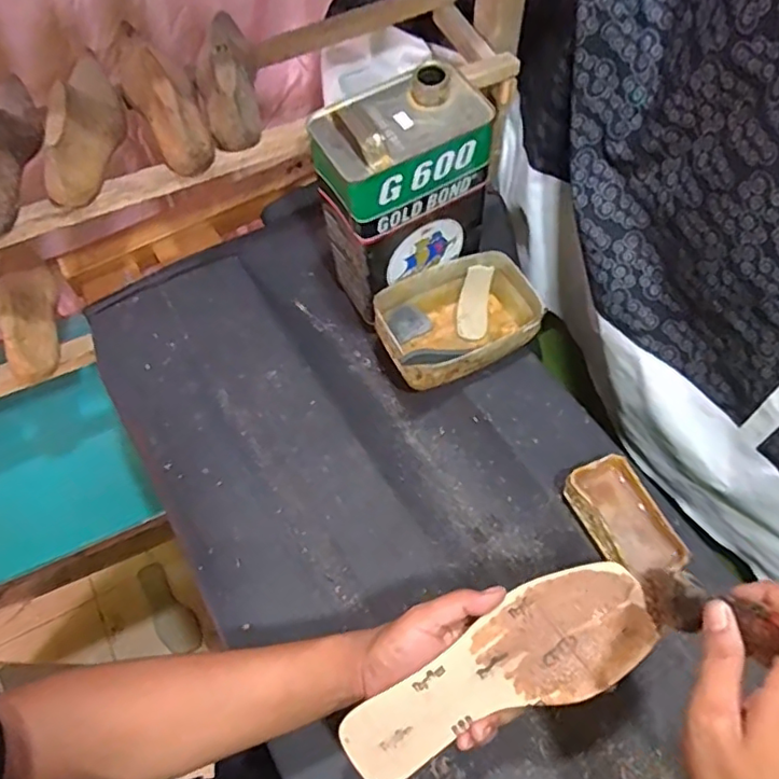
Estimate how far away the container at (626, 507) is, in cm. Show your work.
Endpoints: (597, 459), (673, 570)
Actual span ≈ 13.5 cm
Span in the image = √((673 − 597)² + (570 − 459)²) = 135 px
Focal length ≈ 610 px
Distance = focal length × actual span / span in the image = 610 × 13.5 / 135 = 61.0 cm
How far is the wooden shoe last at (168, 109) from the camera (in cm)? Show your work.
Endpoints: (120, 23), (203, 173)
Actual span ≈ 17.9 cm
Span in the image = √((203 − 120)² + (173 − 23)²) = 171 px
Distance = focal length × actual span / span in the image = 610 × 17.9 / 171 = 63.9 cm
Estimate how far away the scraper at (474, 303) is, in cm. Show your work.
Endpoints: (478, 264), (470, 341)
Actual span ≈ 9.6 cm
Span in the image = √((478 − 470)² + (341 − 264)²) = 77 px
Distance = focal length × actual span / span in the image = 610 × 9.6 / 77 = 76.1 cm
